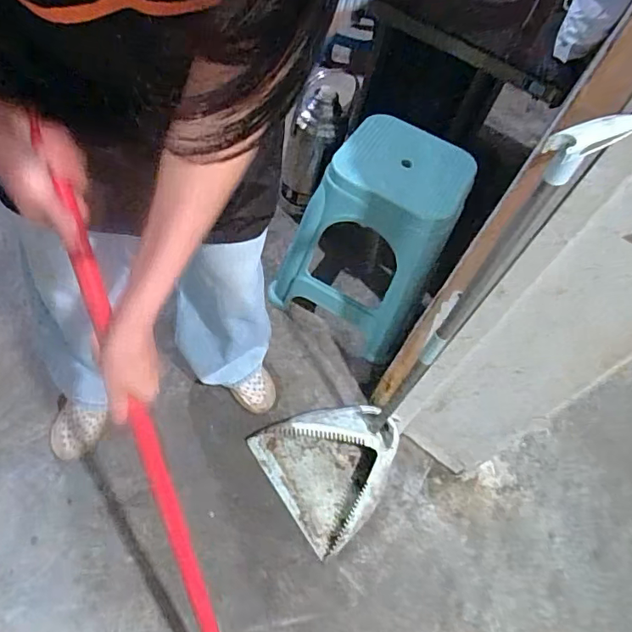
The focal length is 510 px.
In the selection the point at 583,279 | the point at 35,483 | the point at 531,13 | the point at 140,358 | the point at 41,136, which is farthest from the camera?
the point at 531,13

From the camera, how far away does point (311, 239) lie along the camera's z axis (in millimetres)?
1128

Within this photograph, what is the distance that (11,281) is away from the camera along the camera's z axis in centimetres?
119.7

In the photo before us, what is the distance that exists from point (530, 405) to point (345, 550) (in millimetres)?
455

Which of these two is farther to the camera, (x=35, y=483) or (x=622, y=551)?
(x=622, y=551)

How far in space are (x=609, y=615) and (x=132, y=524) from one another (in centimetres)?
96.0

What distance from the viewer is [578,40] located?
1.002 meters

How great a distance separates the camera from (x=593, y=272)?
2.295ft

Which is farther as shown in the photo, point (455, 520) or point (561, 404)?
point (455, 520)

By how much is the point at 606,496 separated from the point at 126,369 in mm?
1182

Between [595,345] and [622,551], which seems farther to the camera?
[622,551]

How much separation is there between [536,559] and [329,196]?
864mm

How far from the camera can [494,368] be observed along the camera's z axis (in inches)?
36.08

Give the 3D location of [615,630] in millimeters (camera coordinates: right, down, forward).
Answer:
(586, 614, 1074)

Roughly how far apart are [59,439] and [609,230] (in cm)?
101.8

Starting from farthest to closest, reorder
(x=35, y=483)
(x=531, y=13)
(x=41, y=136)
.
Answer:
(x=531, y=13) → (x=35, y=483) → (x=41, y=136)

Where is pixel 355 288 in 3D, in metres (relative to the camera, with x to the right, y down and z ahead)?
(0.107, -0.081, 1.424)

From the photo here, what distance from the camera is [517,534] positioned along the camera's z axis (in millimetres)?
1131

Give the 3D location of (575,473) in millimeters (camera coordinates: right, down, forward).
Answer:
(611, 369, 1260)

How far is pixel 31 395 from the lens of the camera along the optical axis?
42.21 inches

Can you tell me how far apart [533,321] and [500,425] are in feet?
0.844

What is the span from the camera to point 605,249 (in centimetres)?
66.2

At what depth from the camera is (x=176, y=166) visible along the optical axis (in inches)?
16.95
